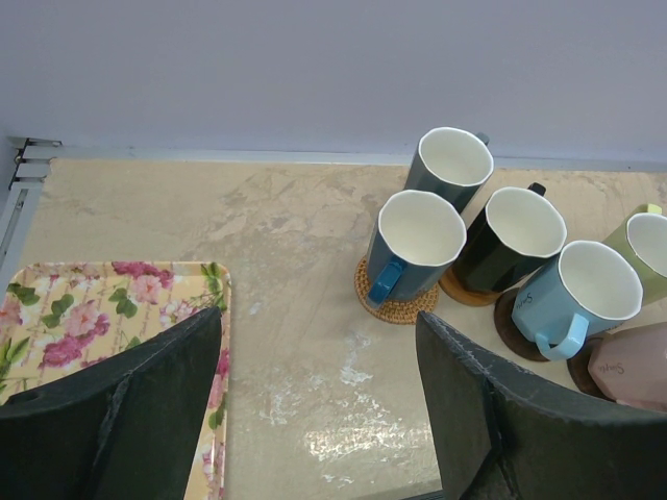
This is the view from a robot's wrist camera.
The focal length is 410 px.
1. Is the gripper going to be short of the pale green cup located at (x=640, y=239) even after moving 120 mm in the direction it points?
A. No
B. Yes
B
2. does the tool need to go right to center on the dark blue cup located at (x=418, y=239)
A. Yes
B. No
A
3. Please estimate how far the light blue cup located at (x=587, y=291) lies ahead of the gripper tips along its pointing axis.
A. 91 mm
B. 152 mm
B
4. Relative to the hand, does the woven coaster located at (x=394, y=311) fall on the left or right?
A. right
B. left
A
5. how far forward along the approach axis is the woven coaster located at (x=394, y=311) relative to the finger tips
A. 114 mm
B. 171 mm
B
6. The pale green cup located at (x=640, y=239) sideways from the fingers: how far?
A. right by 330 mm
B. left by 330 mm
A
7. Which side of the fingers is the light blue cup located at (x=587, y=291) on, and how far over?
A. right by 250 mm
B. left by 250 mm
A
